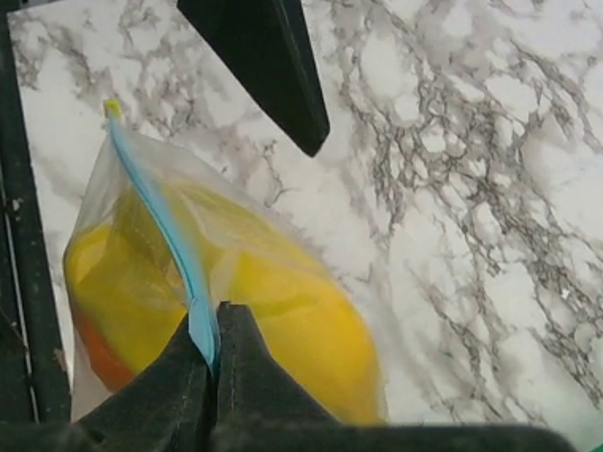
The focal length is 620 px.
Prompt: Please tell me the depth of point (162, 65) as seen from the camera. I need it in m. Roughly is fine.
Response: 0.62

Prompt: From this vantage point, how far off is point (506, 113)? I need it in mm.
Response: 604

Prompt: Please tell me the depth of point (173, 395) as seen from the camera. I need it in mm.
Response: 87

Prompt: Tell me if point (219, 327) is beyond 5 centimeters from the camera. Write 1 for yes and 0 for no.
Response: 1

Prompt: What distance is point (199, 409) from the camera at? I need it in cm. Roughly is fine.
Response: 8

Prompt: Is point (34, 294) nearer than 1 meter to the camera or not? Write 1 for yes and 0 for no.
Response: 1

